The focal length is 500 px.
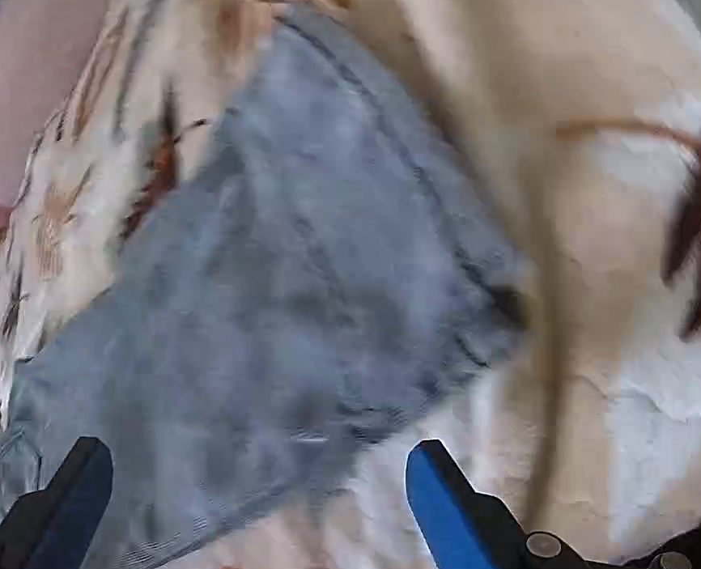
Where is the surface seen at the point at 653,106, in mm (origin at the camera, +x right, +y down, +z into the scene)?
(92, -52, 121)

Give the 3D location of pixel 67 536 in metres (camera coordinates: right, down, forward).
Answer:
(-0.050, 0.046, 0.072)

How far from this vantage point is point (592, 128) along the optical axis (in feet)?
0.436

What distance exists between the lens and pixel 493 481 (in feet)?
0.451

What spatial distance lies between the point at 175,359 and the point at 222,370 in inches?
1.72

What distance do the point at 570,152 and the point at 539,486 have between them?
97 millimetres

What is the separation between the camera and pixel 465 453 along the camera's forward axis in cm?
14.6

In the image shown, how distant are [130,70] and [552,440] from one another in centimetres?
44.1

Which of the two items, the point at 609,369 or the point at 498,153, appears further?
the point at 498,153

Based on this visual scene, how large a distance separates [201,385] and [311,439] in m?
0.075

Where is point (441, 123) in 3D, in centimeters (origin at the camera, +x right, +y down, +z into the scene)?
(3.4, -5.6, 16.8)

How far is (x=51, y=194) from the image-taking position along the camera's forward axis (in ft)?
1.605

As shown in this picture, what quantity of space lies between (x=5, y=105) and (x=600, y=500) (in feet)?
2.648

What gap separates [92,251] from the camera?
0.371 metres

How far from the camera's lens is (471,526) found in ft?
0.264

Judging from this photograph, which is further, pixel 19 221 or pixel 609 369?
pixel 19 221

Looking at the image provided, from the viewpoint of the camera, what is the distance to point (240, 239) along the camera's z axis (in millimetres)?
232

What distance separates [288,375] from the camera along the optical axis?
0.195 m

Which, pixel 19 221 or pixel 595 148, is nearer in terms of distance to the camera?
pixel 595 148

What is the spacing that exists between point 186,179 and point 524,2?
0.211m

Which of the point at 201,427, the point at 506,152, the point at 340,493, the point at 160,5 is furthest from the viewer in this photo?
the point at 160,5

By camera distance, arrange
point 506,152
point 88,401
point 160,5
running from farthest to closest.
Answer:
point 160,5, point 88,401, point 506,152

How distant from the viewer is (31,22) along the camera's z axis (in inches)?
19.94
